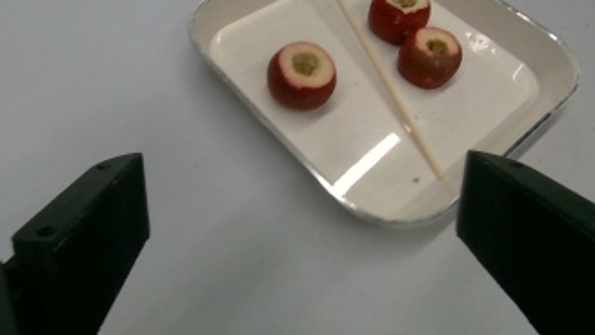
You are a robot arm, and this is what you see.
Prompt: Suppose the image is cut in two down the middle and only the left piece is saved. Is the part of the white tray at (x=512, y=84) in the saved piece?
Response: no

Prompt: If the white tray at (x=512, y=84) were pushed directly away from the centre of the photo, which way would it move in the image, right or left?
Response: right

